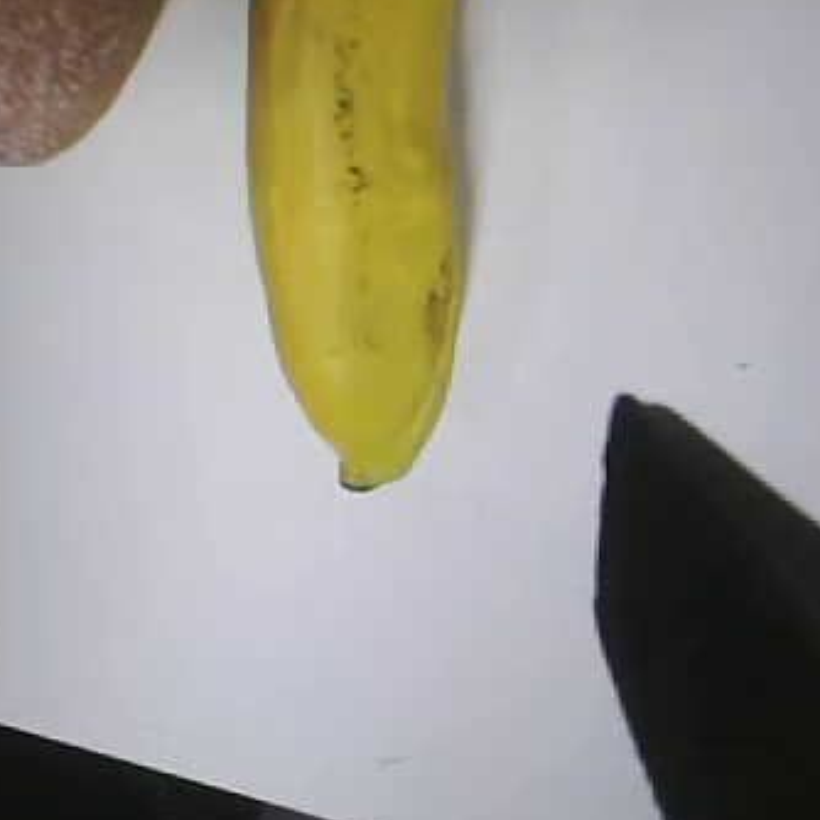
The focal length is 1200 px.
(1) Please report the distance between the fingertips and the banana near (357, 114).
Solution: 86 millimeters
